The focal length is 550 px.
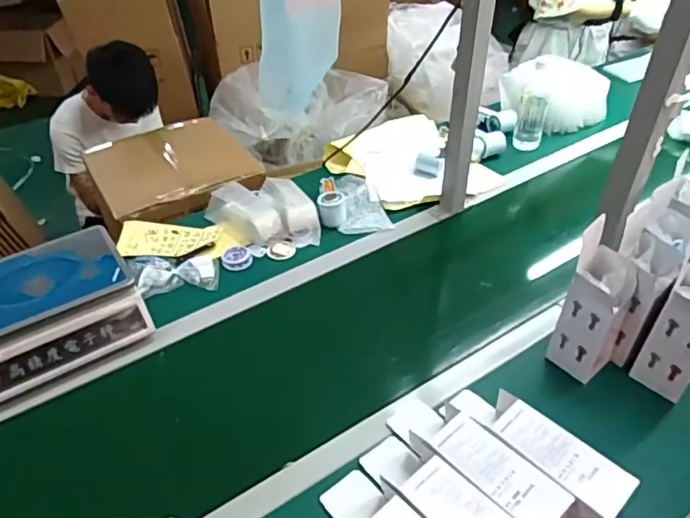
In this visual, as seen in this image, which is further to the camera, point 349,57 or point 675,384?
point 349,57

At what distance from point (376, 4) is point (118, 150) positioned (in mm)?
1460

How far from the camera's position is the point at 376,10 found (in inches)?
95.68

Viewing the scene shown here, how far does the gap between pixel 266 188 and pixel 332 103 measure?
42.50 inches

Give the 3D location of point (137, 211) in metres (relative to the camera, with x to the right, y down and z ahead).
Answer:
(-0.478, -0.110, 1.252)

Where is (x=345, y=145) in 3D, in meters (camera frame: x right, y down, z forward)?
(0.001, -0.272, 1.325)

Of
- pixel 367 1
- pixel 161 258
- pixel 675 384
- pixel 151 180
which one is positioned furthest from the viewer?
pixel 367 1

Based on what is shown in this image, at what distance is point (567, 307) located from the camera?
82.5 cm

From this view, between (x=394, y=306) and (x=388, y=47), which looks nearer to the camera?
(x=394, y=306)

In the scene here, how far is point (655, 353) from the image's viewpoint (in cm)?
81.9

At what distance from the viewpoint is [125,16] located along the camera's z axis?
81.14 inches

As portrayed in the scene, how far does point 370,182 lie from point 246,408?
66.2cm

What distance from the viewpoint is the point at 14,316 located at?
0.843 meters

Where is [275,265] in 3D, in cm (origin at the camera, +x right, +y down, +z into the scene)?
(-14.0, 1.2, 109.9)

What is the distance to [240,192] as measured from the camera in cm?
119.1

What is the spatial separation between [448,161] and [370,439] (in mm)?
609

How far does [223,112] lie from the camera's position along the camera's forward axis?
207.0 cm

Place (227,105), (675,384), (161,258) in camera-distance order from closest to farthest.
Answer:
1. (675,384)
2. (161,258)
3. (227,105)

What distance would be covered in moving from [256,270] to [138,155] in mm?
612

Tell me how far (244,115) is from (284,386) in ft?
3.464

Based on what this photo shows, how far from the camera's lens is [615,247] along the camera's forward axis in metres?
0.834

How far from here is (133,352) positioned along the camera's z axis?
0.916m

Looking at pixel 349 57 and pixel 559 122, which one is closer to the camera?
pixel 559 122
